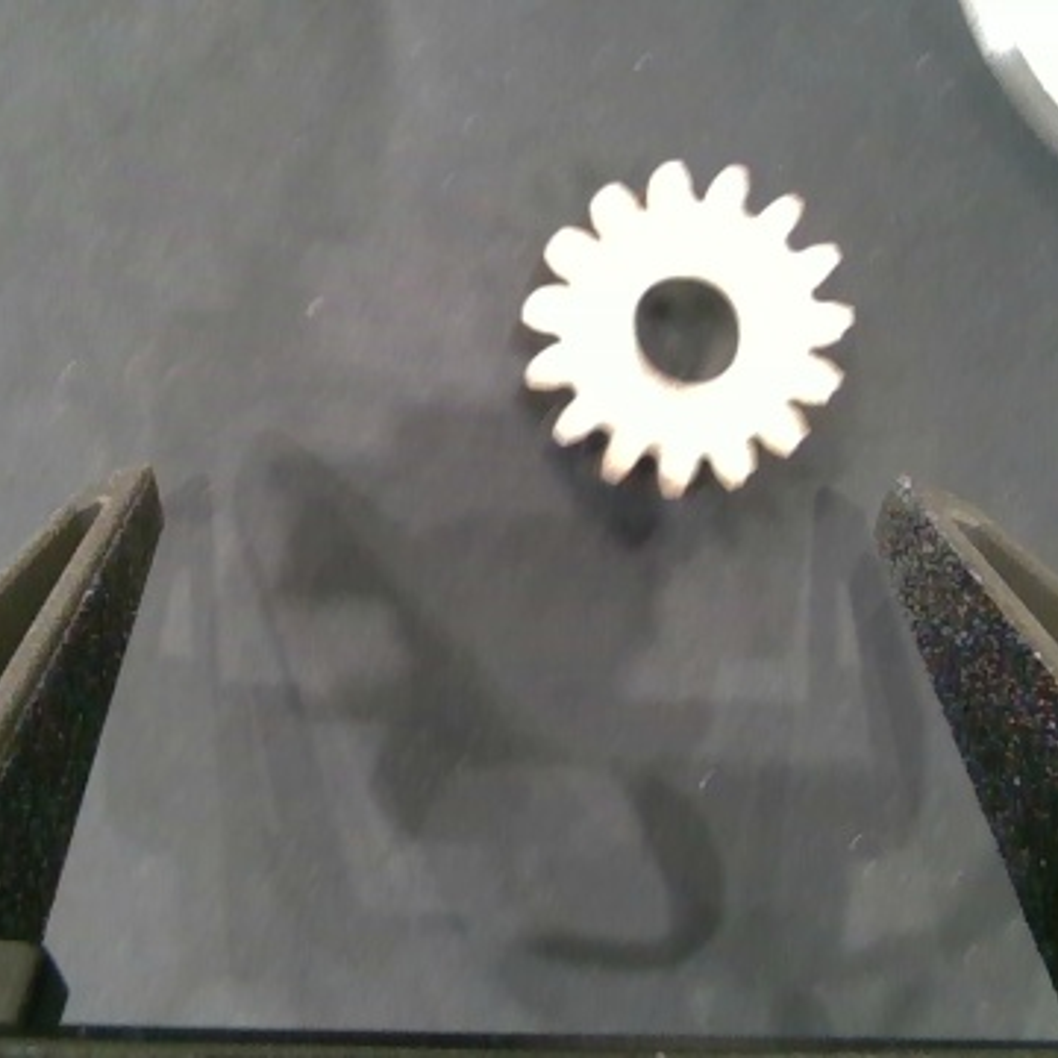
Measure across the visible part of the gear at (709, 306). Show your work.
Physical span ≈ 4.1 cm
Edge pixels: (573, 443), (797, 218)
Span in pixels = sqrt((797 - 573)^2 + (443 - 218)^2) = 317 px
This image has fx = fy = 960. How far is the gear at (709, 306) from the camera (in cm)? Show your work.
Distance from the camera = focal length * physical span / span in pixels = 960 * 4.1 / 317 = 12.4 cm
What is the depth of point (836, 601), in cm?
15.3
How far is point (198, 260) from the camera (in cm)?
14.7
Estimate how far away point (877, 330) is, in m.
0.150
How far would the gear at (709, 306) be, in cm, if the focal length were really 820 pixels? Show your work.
Distance from the camera = focal length * physical span / span in pixels = 820 * 4.1 / 317 = 10.6 cm
